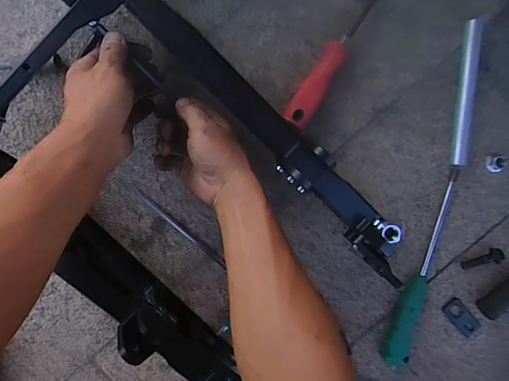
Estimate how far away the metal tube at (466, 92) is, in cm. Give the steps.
Endpoints: (475, 18), (457, 166)
True span: about 17.7 cm
Span in pixels = sqrt((475 - 457)^2 + (166 - 18)^2) = 149 px
Focal length: about 370 px
Distance = focal length * true span / span in pixels = 370 * 17.7 / 149 = 44.0 cm
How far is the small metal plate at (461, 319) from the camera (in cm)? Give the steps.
Endpoints: (447, 302), (474, 332)
True span: about 5.2 cm
Span in pixels = sqrt((474 - 447)^2 + (332 - 302)^2) = 40 px
Distance = focal length * true span / span in pixels = 370 * 5.2 / 40 = 48.1 cm
